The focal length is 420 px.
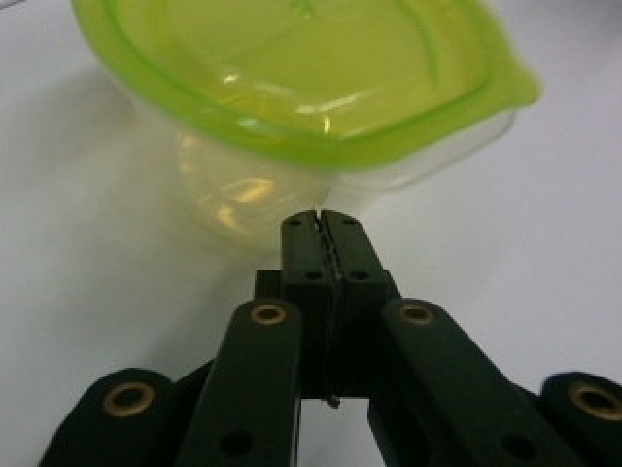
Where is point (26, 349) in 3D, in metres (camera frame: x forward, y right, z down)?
(0.105, -0.075, 0.031)

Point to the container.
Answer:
[304, 107]

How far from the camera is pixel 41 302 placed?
0.112 metres

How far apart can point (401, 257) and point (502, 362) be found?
4.5 centimetres

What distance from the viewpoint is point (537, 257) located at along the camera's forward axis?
0.537 ft

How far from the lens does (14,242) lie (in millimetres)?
118

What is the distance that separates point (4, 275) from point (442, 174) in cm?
15.7

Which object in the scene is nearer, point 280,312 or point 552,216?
point 280,312

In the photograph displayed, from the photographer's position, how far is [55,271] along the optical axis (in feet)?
0.384

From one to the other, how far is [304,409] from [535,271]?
10.1 centimetres

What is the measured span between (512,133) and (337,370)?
0.164m

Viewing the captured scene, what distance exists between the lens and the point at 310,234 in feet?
0.315

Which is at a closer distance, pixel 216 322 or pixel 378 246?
pixel 216 322

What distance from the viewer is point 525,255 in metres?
0.163

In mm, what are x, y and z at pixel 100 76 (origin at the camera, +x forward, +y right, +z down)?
(159, -83, -62)

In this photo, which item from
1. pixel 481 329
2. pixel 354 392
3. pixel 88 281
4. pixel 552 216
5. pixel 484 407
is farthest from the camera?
pixel 552 216

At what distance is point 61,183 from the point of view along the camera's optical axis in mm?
132

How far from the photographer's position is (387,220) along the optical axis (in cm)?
15.6
